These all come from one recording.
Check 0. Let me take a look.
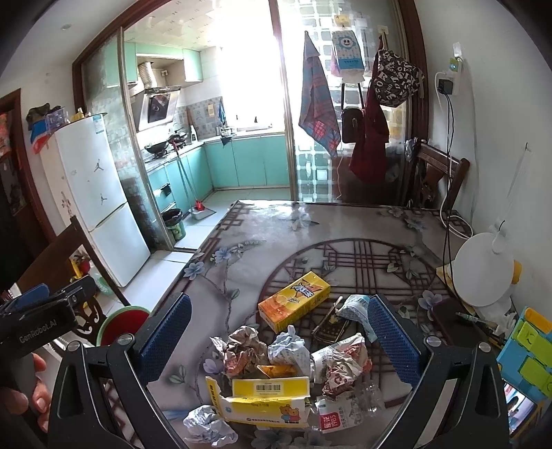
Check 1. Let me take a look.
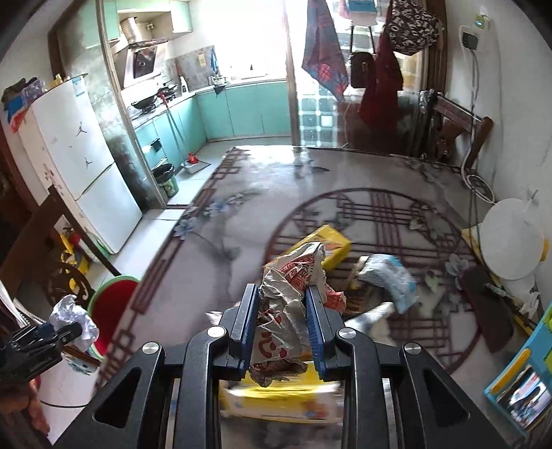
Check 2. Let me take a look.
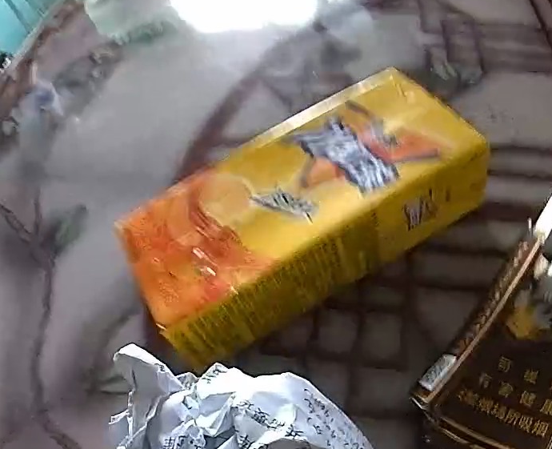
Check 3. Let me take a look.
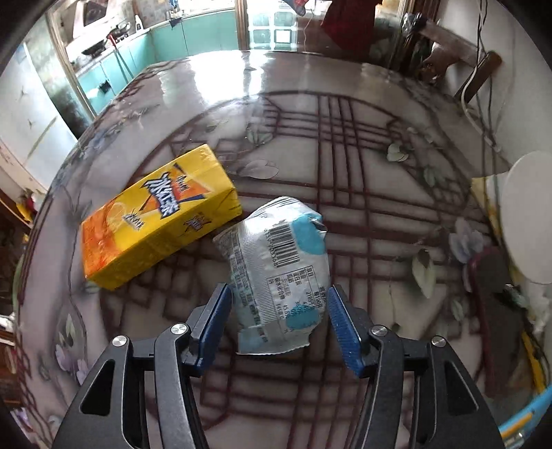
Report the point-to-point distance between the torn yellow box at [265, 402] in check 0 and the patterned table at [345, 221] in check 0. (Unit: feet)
1.8
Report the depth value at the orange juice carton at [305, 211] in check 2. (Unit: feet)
0.5
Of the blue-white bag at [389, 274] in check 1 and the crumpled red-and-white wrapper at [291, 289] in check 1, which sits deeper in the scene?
blue-white bag
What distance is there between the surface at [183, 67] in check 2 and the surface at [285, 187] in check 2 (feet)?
0.6
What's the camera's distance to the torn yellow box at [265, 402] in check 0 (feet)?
0.7
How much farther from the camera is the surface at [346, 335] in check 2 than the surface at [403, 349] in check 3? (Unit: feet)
0.4
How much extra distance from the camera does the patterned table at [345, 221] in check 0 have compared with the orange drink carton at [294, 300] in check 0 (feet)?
0.9
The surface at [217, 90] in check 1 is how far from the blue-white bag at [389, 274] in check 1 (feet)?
8.9
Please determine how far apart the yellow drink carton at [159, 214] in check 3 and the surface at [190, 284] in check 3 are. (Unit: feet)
0.2
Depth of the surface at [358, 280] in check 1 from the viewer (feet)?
1.0
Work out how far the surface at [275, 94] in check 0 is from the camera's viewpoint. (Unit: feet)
8.2
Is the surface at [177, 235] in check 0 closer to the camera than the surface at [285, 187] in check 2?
No.
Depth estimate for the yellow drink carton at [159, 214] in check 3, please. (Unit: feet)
0.4
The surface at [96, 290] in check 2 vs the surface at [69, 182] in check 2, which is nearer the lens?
surface at [96, 290] in check 2
